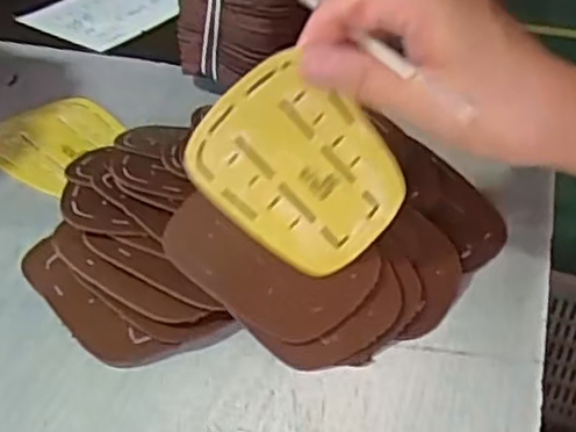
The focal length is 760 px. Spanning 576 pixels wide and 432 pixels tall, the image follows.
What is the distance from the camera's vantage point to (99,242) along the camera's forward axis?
36.0 centimetres

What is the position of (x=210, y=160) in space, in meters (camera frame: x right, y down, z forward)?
(-0.033, -0.024, 0.337)

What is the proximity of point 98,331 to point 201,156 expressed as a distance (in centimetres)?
9.0

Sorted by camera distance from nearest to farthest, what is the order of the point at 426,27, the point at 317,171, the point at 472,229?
the point at 426,27 < the point at 317,171 < the point at 472,229

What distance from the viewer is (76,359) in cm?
33.0

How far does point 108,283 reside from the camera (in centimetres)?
35.0

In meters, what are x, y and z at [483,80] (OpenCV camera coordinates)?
(0.079, -0.054, 0.304)

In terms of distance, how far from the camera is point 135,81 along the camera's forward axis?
0.515 metres

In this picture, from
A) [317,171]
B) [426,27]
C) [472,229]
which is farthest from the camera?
[472,229]

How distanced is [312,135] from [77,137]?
7.09 inches

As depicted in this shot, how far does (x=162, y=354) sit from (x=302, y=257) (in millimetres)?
75

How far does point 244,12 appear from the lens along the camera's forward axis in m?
0.454

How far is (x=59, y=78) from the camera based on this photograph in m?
0.514

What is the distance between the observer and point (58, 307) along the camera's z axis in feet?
1.154

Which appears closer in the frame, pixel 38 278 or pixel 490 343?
pixel 490 343

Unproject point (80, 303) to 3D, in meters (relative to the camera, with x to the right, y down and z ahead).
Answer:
(-0.094, 0.040, 0.350)

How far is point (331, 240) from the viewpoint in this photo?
0.344 metres

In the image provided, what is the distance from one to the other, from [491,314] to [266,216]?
11.2cm

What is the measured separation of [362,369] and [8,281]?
0.582 ft

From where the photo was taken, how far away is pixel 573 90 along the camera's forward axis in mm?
313

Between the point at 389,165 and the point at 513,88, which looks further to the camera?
the point at 389,165

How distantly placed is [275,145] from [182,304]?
0.269ft
